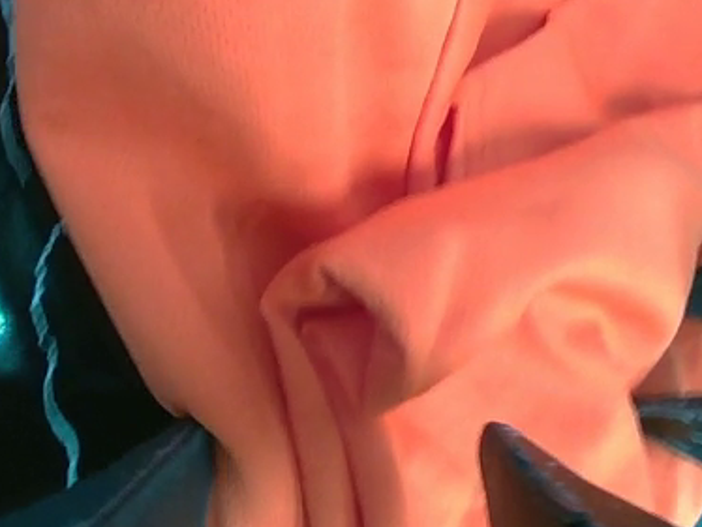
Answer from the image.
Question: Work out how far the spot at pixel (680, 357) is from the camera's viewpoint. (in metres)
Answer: About 0.241 m.

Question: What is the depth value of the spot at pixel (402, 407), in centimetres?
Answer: I'd say 14.1 cm.

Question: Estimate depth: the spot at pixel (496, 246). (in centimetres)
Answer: About 14.7 cm.

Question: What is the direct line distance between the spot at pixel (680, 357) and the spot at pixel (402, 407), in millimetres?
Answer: Just about 141 mm.

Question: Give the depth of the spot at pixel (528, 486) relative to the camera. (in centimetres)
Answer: Roughly 10.1 cm.

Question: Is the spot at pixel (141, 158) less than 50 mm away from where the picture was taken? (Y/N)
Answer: N.

